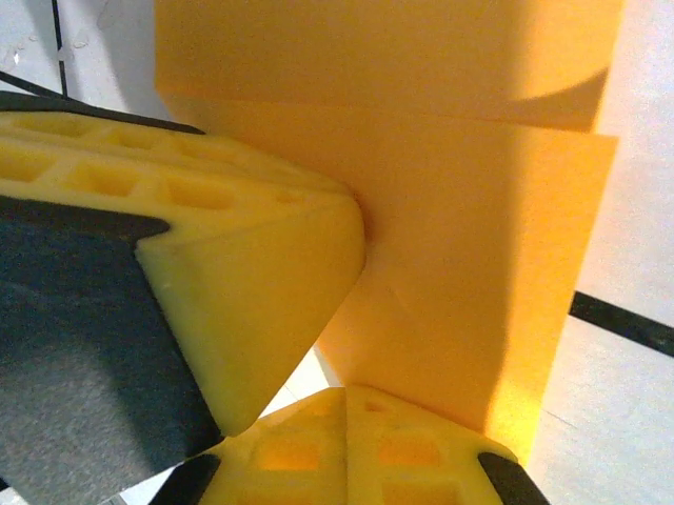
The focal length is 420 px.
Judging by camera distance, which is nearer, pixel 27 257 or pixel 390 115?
pixel 27 257

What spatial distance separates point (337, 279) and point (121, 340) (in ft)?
0.112

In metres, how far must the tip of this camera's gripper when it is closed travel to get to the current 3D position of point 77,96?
0.132

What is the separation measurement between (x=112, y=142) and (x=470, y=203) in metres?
0.060

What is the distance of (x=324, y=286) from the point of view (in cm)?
6.8

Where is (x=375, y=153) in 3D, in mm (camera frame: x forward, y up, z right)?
(70, 17, 7)

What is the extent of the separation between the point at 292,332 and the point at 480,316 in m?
0.030

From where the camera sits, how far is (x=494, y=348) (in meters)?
0.065

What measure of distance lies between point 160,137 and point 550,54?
6.5cm

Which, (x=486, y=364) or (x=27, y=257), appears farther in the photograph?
(x=486, y=364)

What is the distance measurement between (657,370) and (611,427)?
0.012 m

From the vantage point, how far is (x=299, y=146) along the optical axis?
80 mm

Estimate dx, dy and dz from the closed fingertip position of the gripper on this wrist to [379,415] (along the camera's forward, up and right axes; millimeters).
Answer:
(-17, 5, 6)

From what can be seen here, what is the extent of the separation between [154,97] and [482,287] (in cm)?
9.8

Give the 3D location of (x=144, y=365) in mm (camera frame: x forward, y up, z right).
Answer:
(51, -13, -24)

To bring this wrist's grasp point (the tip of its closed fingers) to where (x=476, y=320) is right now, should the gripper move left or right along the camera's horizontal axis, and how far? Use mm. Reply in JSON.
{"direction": "right", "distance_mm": 20}

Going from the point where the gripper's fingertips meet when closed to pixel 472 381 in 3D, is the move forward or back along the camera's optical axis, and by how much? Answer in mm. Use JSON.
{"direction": "back", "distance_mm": 24}

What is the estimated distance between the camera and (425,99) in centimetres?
6.3

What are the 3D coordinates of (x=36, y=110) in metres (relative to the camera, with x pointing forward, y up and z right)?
(0.074, 0.026, -0.054)

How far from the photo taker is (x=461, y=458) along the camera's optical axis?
0.203 feet

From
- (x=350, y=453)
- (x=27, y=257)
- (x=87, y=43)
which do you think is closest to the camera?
(x=27, y=257)

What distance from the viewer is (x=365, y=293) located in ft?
0.261

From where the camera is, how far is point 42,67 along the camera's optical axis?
0.147m

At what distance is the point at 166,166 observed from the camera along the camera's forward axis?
0.205ft

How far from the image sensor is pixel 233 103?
0.089m

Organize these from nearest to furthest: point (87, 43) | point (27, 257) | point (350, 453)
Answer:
1. point (27, 257)
2. point (350, 453)
3. point (87, 43)

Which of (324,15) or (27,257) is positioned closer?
(27,257)
